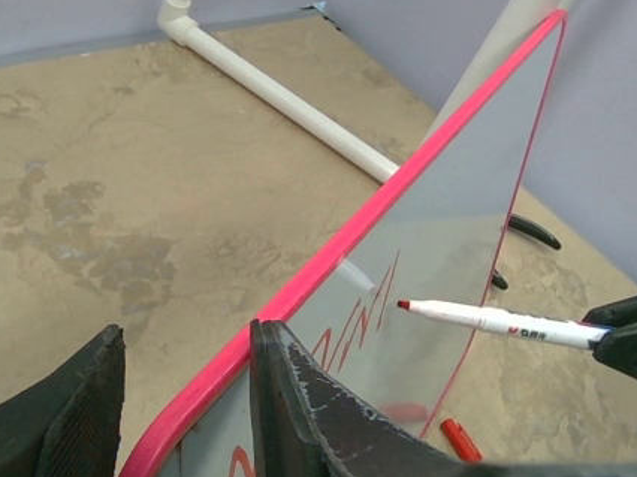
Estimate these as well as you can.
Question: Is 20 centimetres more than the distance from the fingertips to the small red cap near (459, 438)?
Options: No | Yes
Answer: No

